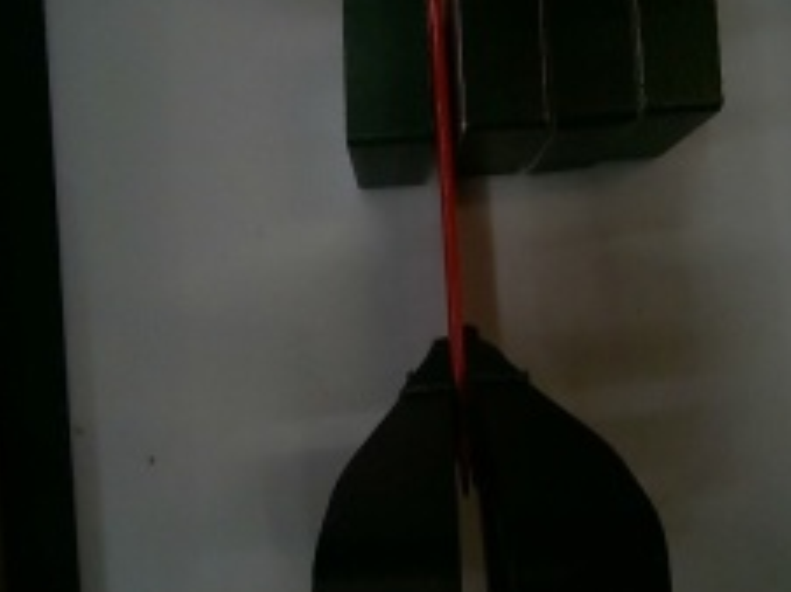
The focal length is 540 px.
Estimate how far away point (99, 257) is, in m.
0.143
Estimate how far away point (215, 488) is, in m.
0.143
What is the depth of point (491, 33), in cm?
11.3
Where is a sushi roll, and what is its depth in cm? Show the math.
Pixel: (533, 54)
Opposite edges: (458, 55), (542, 51)
Size in the image = √((542 − 458)² + (55 − 51)²) = 84 px
Physical size ≈ 1.8 cm
Depth = focal length × physical size / size in the image = 540 × 1.8 / 84 = 11.6 cm
